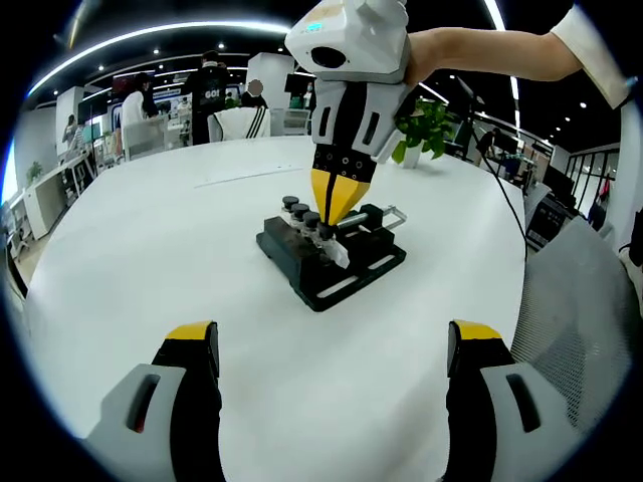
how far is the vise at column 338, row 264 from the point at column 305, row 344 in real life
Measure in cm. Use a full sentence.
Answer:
The distance of the point at column 305, row 344 from the vise at column 338, row 264 is about 8.2 cm.
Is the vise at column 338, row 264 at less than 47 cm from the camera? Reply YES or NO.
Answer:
YES
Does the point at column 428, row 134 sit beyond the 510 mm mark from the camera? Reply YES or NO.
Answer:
YES
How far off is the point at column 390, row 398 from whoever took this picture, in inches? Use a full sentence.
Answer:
The point at column 390, row 398 lies at roughly 4.8 in from the camera.
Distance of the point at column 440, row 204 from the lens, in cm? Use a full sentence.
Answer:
Along the camera's viewing axis, the point at column 440, row 204 is 48.3 cm out.
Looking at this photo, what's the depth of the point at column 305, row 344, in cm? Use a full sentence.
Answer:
The range from the camera to the point at column 305, row 344 is 15.8 cm.
